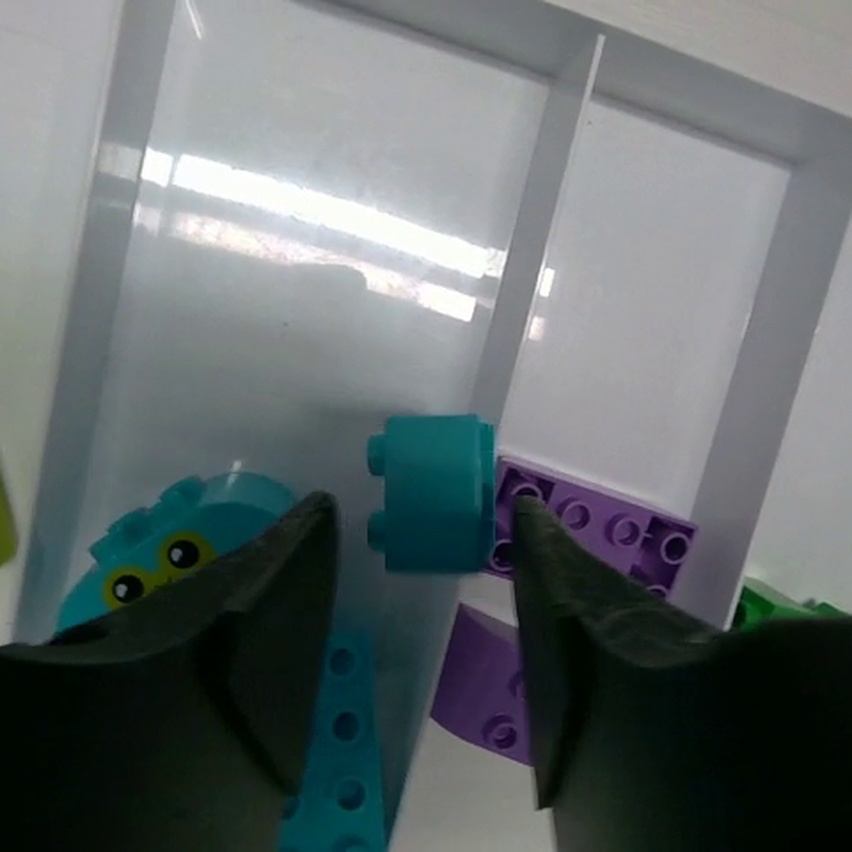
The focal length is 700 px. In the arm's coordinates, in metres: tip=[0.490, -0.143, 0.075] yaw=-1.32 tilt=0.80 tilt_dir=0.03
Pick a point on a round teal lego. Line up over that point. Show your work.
Round teal lego: at (433, 492)
Spot straight below the gripper: (421, 510)
Gap right in the image ≈ 0.001 m
Gap up in the image ≈ 0.007 m
Image right, in the arm's axes = (cos(yaw), sin(yaw)) = (cos(-1.32), sin(-1.32)) = (0.248, -0.969)
Image up, in the arm's axes = (-sin(yaw), cos(yaw)) = (0.969, 0.248)
Move = gap right × image right + gap up × image up = 0.001 × (0.248, -0.969) + 0.007 × (0.969, 0.248) = (0.007, 0.001) m
Target = tip + move = (0.490, -0.143) + (0.007, 0.001) = (0.497, -0.142) m
Length of the move = √(0.007² + 0.001²) = 0.007 m
Lined up before moving (within 0.02 m)? 0.007 < 0.02, so yes
